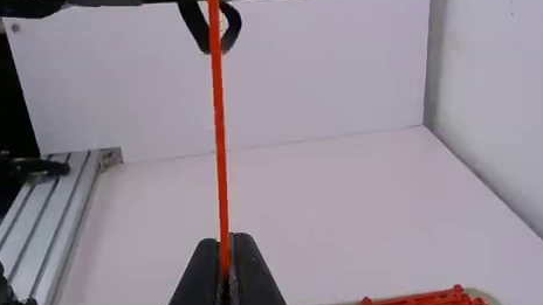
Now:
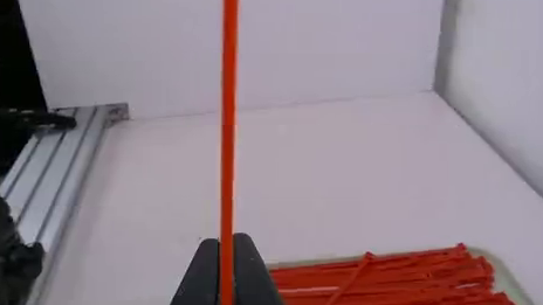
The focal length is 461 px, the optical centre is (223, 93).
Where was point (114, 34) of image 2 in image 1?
[106, 79]
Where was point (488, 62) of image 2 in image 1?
[474, 98]
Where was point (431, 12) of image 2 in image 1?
[416, 49]
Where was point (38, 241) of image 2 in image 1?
[32, 295]
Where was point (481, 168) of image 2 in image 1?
[474, 205]
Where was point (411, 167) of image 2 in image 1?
[404, 205]
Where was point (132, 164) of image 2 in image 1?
[126, 210]
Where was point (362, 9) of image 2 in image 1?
[349, 49]
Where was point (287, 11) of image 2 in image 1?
[276, 52]
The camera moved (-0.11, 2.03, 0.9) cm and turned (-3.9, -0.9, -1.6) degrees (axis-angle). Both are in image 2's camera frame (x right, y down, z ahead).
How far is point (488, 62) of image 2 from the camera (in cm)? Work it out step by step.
In image 1: (474, 98)
Lens distortion: small
Without the rotation = (474, 98) rotated by (3.9, 0.9, 1.6) degrees = (484, 74)
Disparity in y = 74 - 62 = 12 px
Pixels from centre = 74 - 93 = -19 px
Depth = (focal length × move down - pixels from centre × move ahead) / disparity = (461 × 2.03 - (-19) × 0.9) / 12 = (935.83 - (-17.1)) / 12 = 952.93 / 12 = 79.4 cm
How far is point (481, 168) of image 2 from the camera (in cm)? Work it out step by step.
In image 1: (474, 205)
Lens distortion: small
Without the rotation = (474, 205) rotated by (3.9, 0.9, 1.6) degrees = (477, 180)
Disparity in y = 180 - 168 = 12 px
Pixels from centre = 180 - 93 = 87 px
Depth = (focal length × move down - pixels from centre × move ahead) / disparity = (461 × 2.03 - 87 × 0.9) / 12 = (935.83 - 78.3) / 12 = 857.53 / 12 = 71.5 cm
